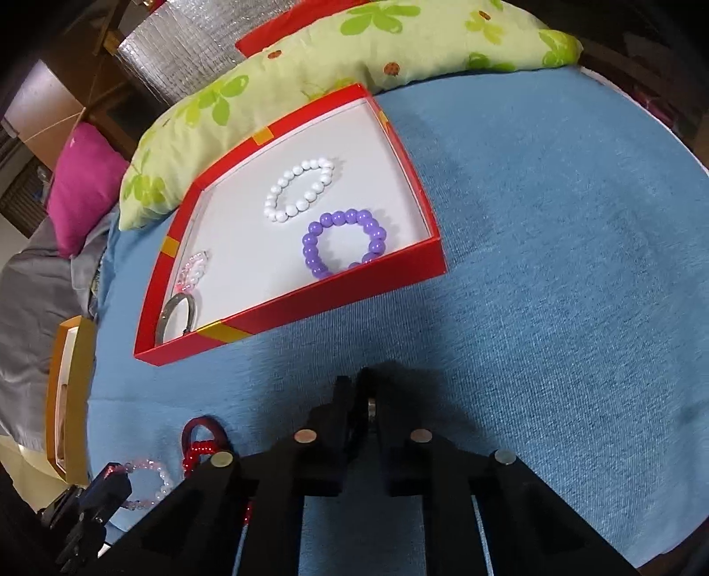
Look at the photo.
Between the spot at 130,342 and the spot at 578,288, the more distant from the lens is the spot at 130,342.
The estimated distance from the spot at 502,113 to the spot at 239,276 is 27.4 cm.
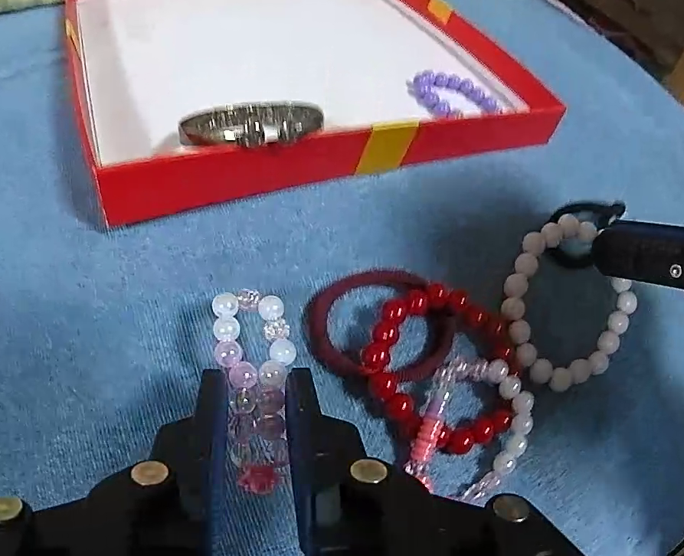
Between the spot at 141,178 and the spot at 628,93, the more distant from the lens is the spot at 628,93.
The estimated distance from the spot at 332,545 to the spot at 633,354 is 19.1 cm.
